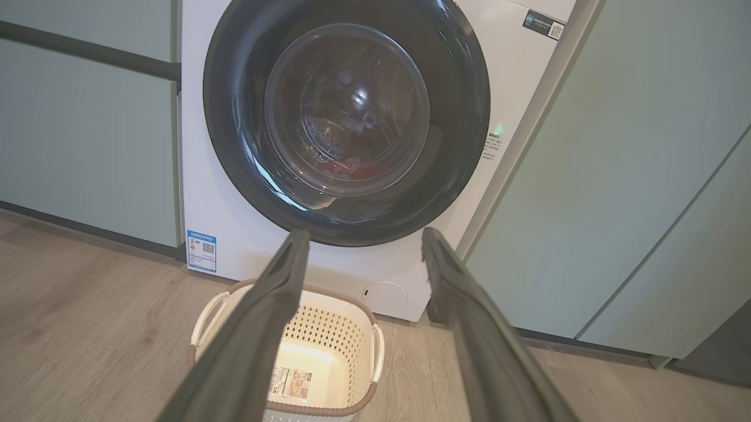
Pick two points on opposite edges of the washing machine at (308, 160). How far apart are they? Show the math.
Physical size: about 61.4 cm
Edges: (182, 160), (499, 160)
Size in pixels = 499 - 182 = 317 px
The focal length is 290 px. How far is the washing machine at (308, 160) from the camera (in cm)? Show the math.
Depth = focal length * physical size / size in pixels = 290 * 61.4 / 317 = 56.2 cm
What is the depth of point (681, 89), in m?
0.474
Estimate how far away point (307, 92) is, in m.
0.514
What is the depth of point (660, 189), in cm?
56.3
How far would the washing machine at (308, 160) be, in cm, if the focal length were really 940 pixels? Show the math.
Depth = focal length * physical size / size in pixels = 940 * 61.4 / 317 = 182.1 cm
